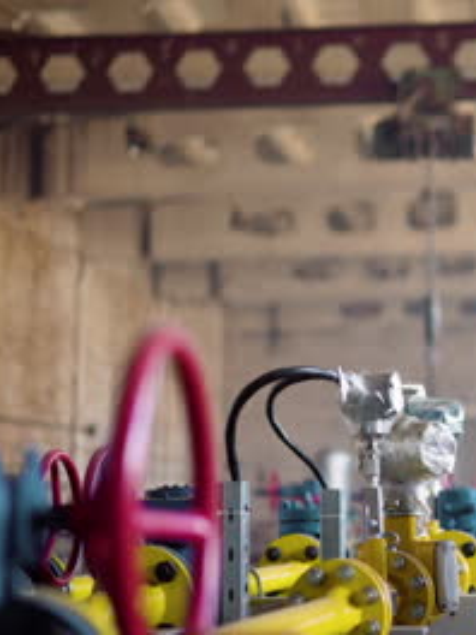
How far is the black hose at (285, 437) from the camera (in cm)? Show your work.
Endpoints: (331, 373), (321, 486)
Actual size ≈ 27.1 cm
Size in the image = √((331 − 321)² + (486 − 373)²) = 113 px
Focal length ≈ 1310 px
Distance from the camera = focal length × actual size ÷ size in the image = 1310 × 27.1 ÷ 113 = 314.2 cm
